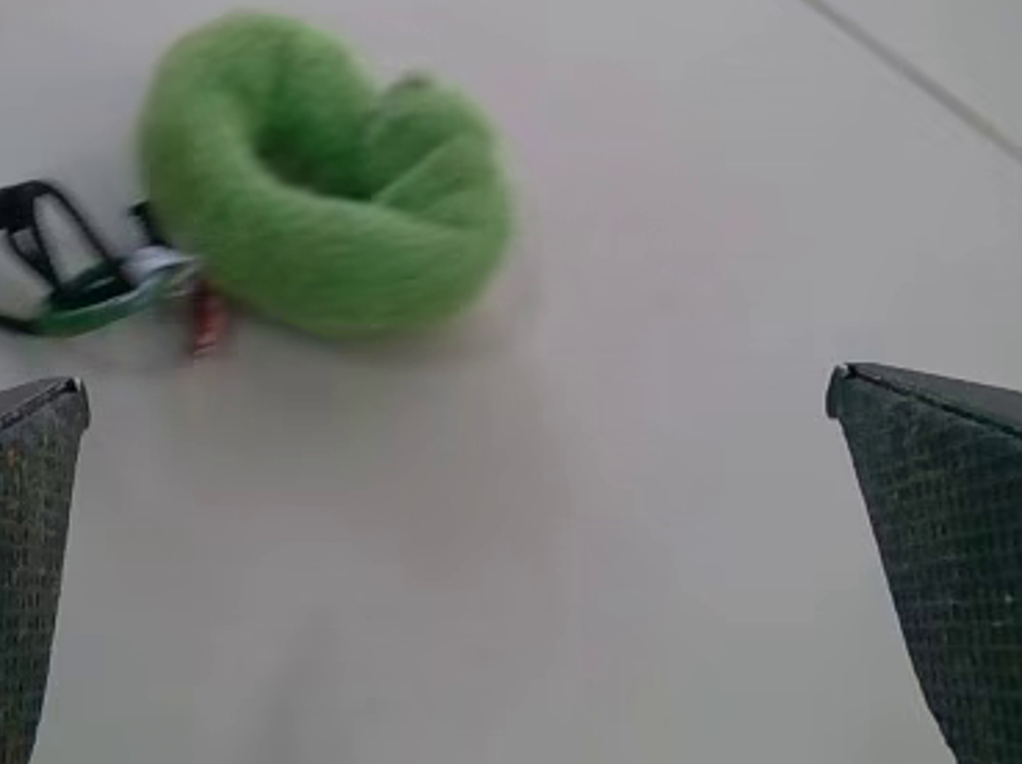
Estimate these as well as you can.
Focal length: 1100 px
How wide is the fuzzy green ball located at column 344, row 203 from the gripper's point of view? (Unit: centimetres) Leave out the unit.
6.2
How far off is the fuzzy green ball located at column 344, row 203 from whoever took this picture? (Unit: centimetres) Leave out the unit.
17.2
